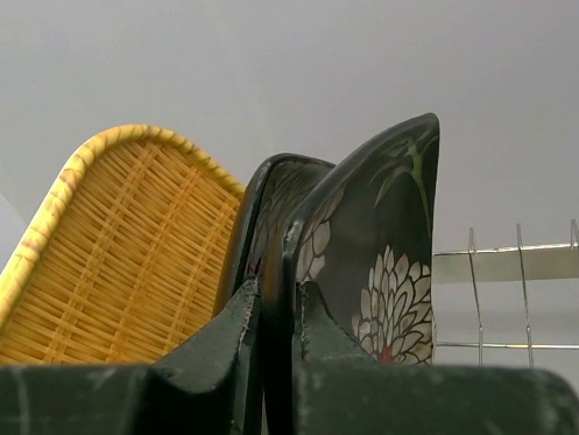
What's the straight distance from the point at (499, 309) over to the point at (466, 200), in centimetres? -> Roughly 13.0 cm.
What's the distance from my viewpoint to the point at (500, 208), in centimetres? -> Roughly 38.6 cm.
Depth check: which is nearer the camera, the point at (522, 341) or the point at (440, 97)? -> The point at (440, 97).
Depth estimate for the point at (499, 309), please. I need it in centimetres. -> Roughly 44.3 cm.
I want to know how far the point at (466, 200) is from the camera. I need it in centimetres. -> Roughly 39.3 cm.
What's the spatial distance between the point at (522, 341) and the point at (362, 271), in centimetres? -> Roughly 38.5 cm.
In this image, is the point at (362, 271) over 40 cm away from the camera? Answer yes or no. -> No.
